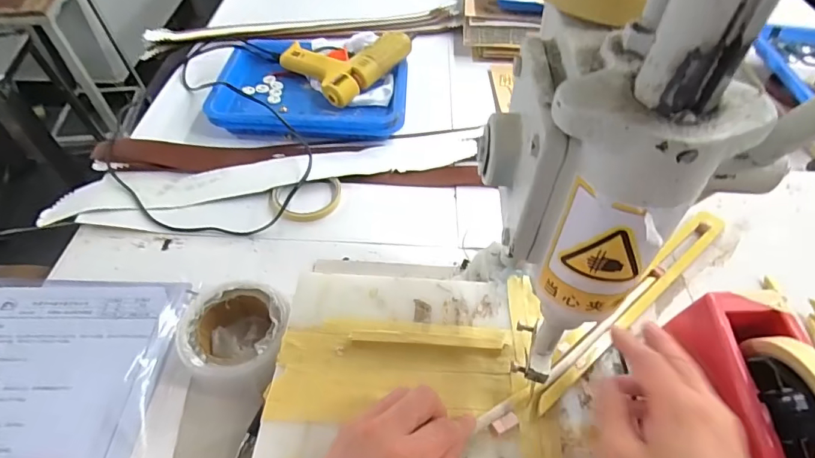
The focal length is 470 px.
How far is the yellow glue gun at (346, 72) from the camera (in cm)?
75.4
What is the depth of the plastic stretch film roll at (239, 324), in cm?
45.6
